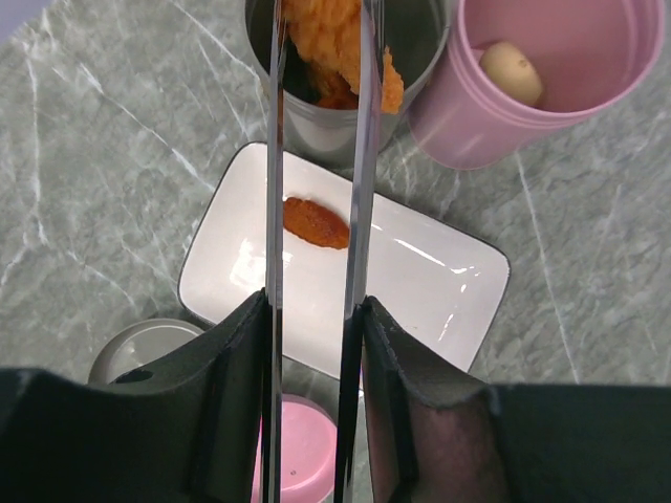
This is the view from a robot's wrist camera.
Operator: How much distance separates the camera from the surface at (619, 48) (cm)? Just the number.
Robot: 23.2
Operator: Range to the surface at (405, 388) (cm)? Just the number.
Robot: 6.5
Operator: Give the 3D distance separating the surface at (405, 388) and the surface at (581, 160). (in cm) Just the number.
Robot: 38.3
Operator: For my depth test, please say which of the surface at (460, 97) and the surface at (321, 191) is the farther object.
Robot: surface at (321, 191)
Operator: Tell me the distance from the camera to the surface at (454, 262). (in cm) Just the number.
Robot: 35.5
Operator: How distant is the surface at (454, 262) from the surface at (619, 48) (cm)? Just the number.
Robot: 18.5
Operator: Which one is closer to the lens, the surface at (581, 160) or the surface at (440, 379), in this image?
Robot: surface at (440, 379)
